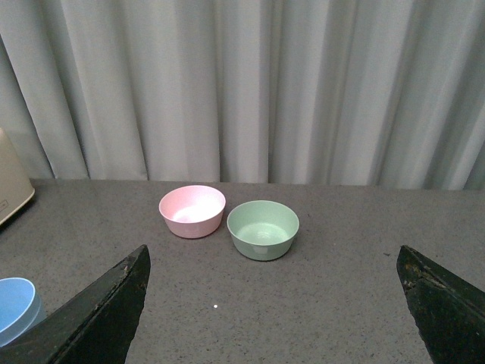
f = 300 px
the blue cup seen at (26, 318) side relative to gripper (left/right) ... left
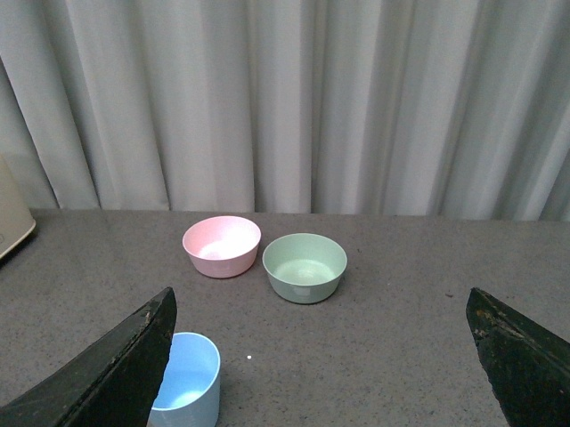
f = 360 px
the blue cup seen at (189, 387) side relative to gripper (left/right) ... left
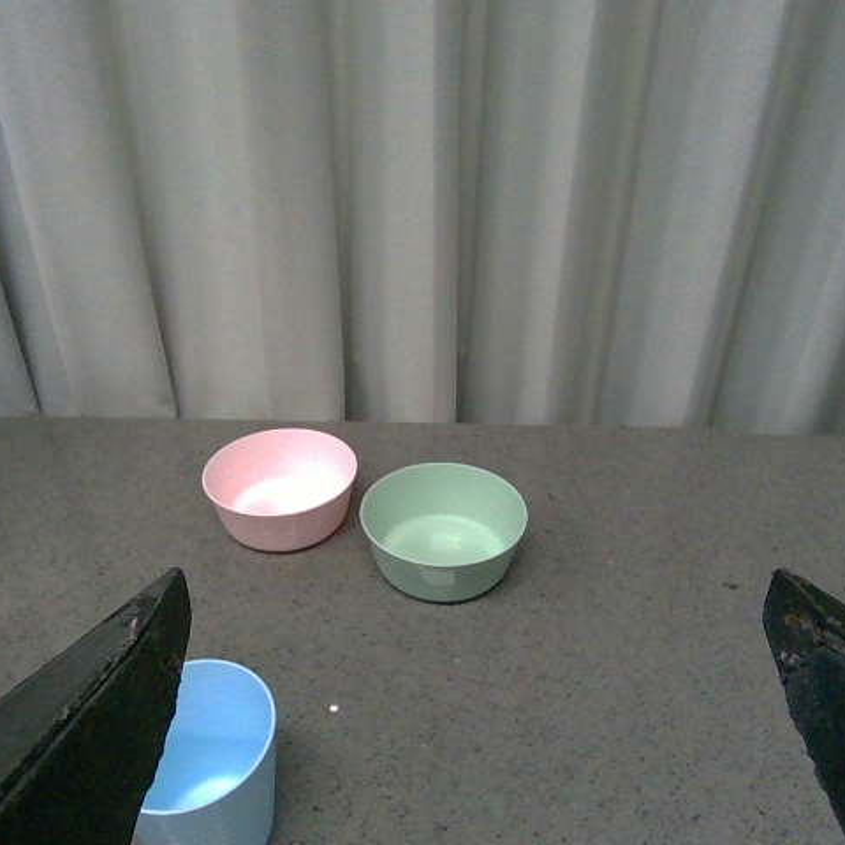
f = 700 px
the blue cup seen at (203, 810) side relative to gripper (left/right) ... left
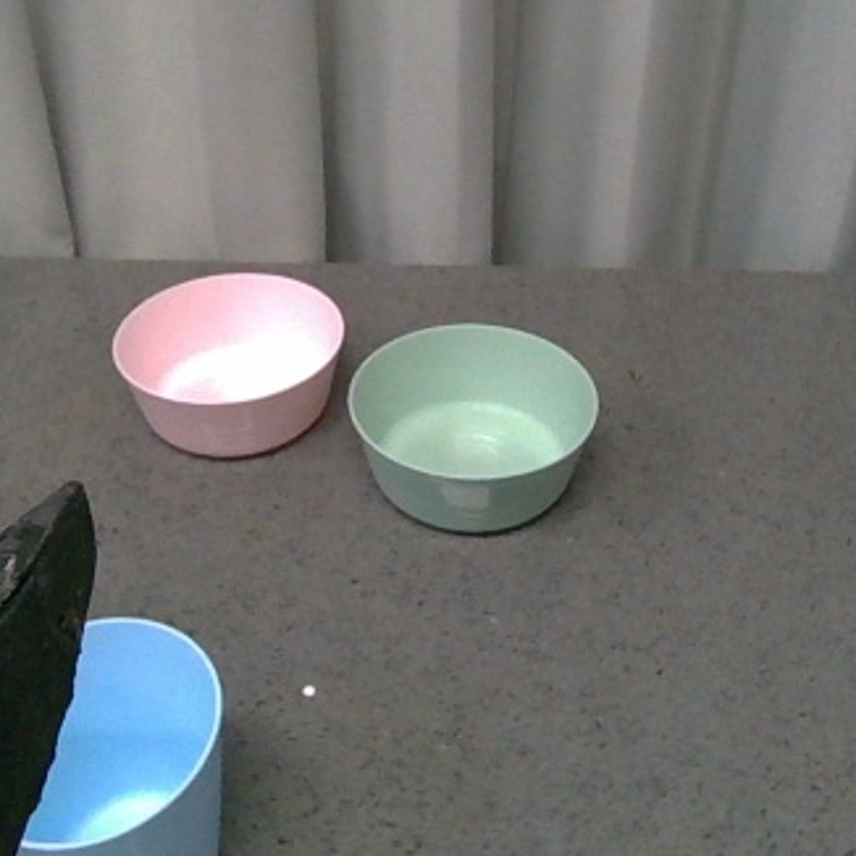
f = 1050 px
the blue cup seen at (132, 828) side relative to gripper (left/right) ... left
